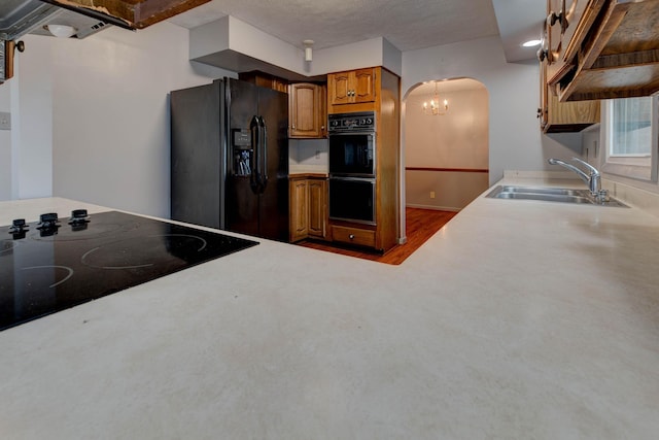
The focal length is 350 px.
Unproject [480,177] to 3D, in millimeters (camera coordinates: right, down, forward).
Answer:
(2710, -758, 6363)

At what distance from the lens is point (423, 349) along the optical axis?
1.39ft

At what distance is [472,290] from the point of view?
0.61 m

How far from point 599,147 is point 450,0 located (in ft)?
5.06

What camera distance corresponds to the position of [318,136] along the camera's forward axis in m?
4.27

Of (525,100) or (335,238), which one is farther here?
(335,238)

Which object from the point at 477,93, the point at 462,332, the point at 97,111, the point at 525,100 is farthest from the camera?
the point at 477,93

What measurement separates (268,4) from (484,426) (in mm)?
3142

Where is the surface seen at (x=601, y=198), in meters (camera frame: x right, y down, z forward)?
(1.32, -0.10, 1.71)

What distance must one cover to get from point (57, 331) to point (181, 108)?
9.61 ft

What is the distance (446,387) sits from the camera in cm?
35

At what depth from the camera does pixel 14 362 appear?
0.40 meters

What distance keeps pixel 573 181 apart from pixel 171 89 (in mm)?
3566

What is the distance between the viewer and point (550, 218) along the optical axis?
1.28 metres

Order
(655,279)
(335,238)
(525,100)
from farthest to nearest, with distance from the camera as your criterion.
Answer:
(335,238) > (525,100) > (655,279)

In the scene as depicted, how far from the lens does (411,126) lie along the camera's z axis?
23.1 ft

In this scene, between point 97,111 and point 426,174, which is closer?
point 97,111

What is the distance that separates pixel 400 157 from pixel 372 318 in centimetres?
390

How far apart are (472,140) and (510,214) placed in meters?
5.58

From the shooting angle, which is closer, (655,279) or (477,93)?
(655,279)

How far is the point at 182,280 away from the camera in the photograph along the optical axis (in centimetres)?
67

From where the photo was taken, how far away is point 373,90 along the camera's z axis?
361cm

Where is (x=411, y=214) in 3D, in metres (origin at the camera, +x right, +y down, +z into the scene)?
(1.50, -0.09, 6.47)
